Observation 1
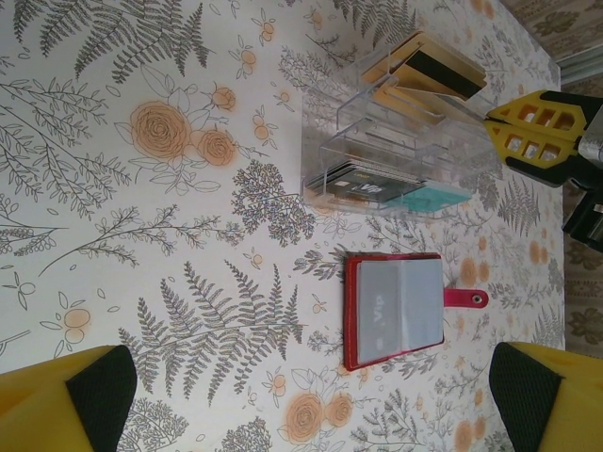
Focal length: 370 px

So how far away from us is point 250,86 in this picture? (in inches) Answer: 12 inches
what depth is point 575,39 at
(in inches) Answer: 28 inches
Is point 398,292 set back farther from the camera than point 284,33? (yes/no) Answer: yes
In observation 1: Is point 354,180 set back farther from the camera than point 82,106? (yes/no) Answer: yes
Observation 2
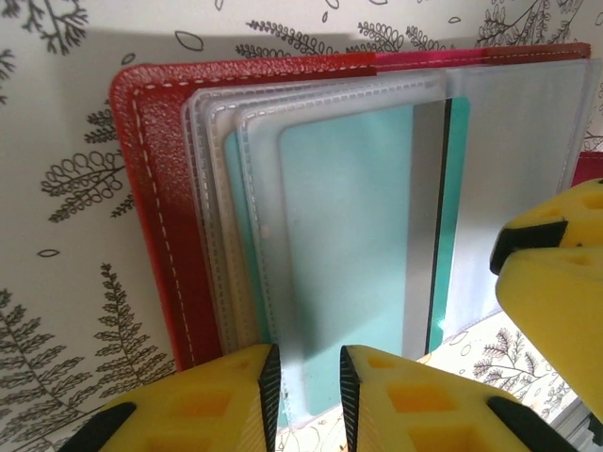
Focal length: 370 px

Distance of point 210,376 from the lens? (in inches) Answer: 3 inches
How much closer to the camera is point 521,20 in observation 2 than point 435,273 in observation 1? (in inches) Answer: 12 inches
